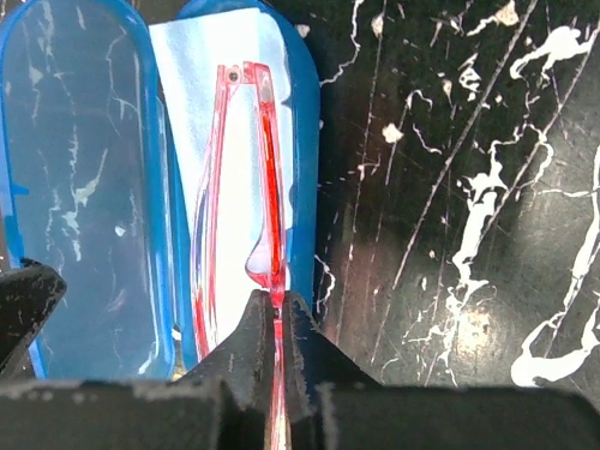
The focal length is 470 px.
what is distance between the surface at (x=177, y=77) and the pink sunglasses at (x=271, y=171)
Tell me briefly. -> Just about 2 in.
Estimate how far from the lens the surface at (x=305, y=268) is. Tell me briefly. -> 7 in from the camera.
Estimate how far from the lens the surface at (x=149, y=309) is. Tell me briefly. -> Around 9 in.
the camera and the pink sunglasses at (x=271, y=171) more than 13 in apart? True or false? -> False
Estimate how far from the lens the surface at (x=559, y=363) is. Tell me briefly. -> Estimated at 7 in.
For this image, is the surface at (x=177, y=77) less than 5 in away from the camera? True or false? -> False
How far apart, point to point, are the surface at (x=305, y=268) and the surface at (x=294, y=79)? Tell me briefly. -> About 3 in apart.
